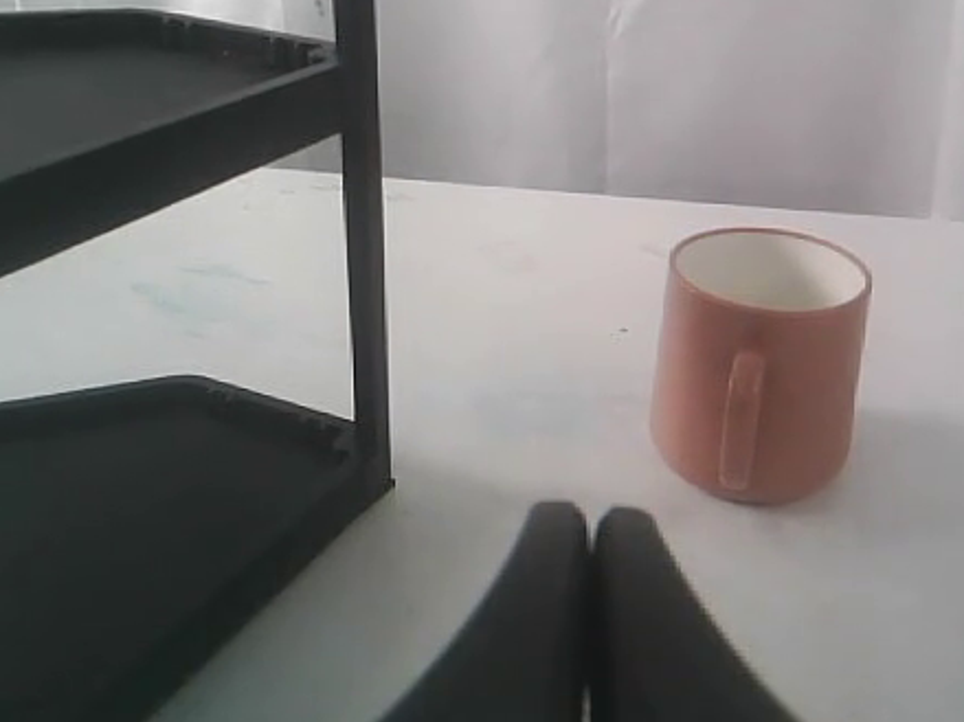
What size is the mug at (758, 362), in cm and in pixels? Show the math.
Physical span ~ 11.9 cm
Edge pixels: (740, 501), (776, 229)
Span in the image = sqrt((776 - 740)**2 + (501 - 229)**2) = 274 px
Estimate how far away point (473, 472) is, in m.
0.454
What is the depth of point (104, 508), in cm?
40.4
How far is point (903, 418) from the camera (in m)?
0.510
